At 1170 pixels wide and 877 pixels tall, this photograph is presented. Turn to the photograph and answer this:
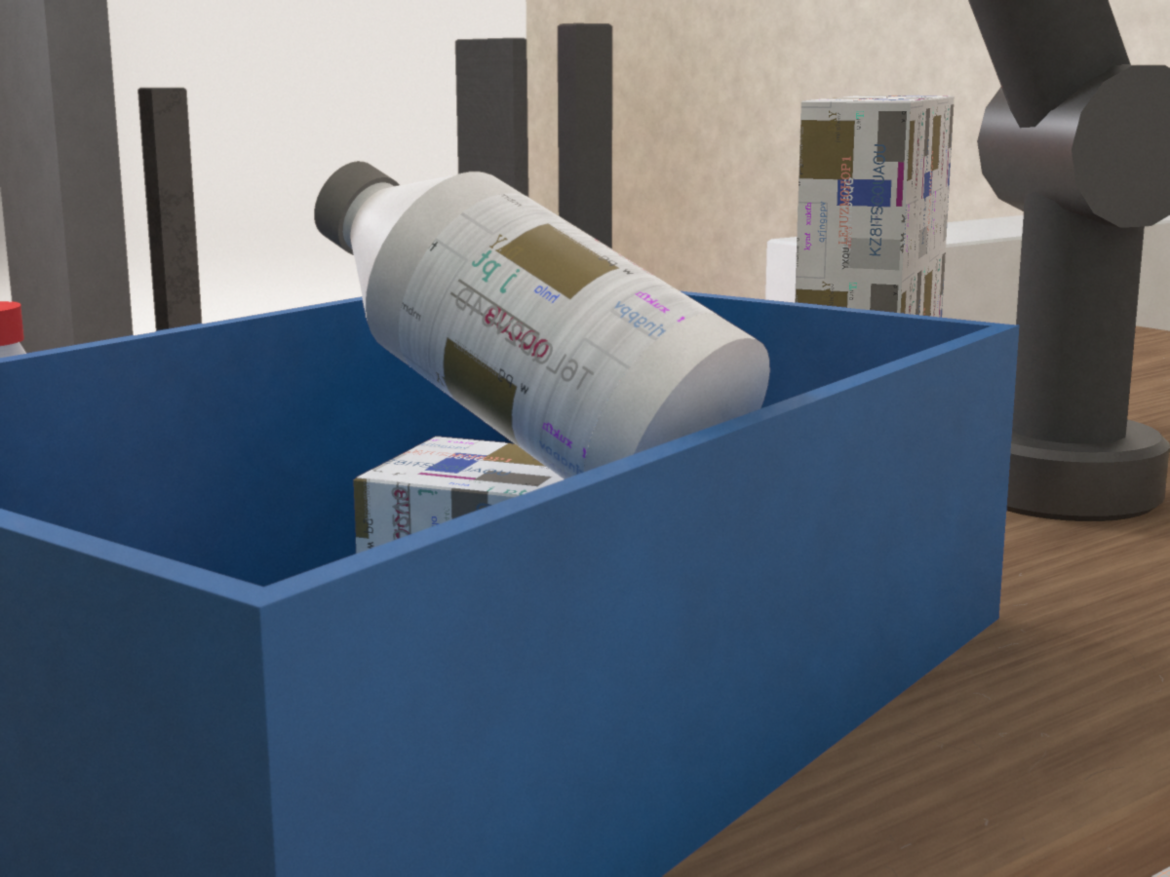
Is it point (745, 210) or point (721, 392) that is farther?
point (745, 210)

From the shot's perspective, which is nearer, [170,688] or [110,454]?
[170,688]

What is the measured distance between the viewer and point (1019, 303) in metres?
0.746

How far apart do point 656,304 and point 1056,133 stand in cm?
34.0

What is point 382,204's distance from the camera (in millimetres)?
484

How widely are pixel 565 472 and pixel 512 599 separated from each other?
11.2 cm

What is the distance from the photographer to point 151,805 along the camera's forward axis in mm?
308

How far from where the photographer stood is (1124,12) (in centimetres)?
360.0

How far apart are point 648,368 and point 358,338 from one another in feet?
0.817

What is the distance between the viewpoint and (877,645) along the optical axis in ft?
1.655

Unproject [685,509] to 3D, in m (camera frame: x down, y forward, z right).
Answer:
(0.019, 0.390, 0.027)

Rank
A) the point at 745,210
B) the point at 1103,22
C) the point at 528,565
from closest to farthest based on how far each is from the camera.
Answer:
the point at 528,565 < the point at 1103,22 < the point at 745,210

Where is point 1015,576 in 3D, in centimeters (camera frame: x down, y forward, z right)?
(6.0, 64.7, 18.8)

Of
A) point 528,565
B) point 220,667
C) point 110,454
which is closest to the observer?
point 220,667

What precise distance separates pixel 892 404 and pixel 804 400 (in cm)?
5.6

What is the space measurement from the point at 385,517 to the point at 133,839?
200 millimetres

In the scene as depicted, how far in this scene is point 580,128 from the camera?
245.9 cm

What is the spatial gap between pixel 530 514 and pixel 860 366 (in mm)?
299

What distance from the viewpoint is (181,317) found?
9.627 feet

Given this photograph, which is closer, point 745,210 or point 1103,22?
point 1103,22

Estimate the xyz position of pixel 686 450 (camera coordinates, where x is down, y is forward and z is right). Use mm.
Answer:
(3, 387, 27)

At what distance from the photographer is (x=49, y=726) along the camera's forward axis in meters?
0.327

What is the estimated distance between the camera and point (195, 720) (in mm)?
293
